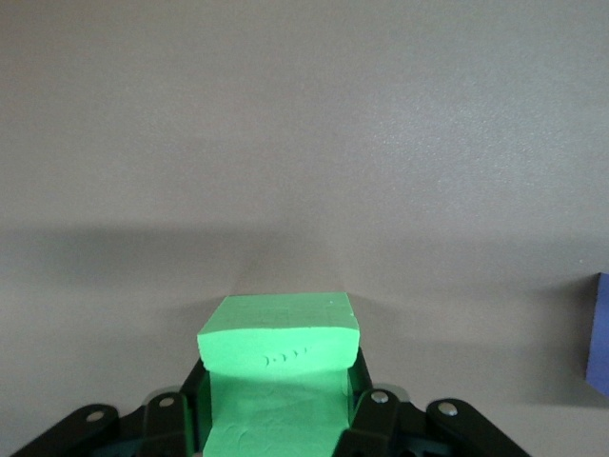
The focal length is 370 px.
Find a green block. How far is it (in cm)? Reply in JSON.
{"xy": [278, 352], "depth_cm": 13.2}
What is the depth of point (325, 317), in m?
0.145
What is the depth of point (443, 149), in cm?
18.4
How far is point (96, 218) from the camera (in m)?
0.190
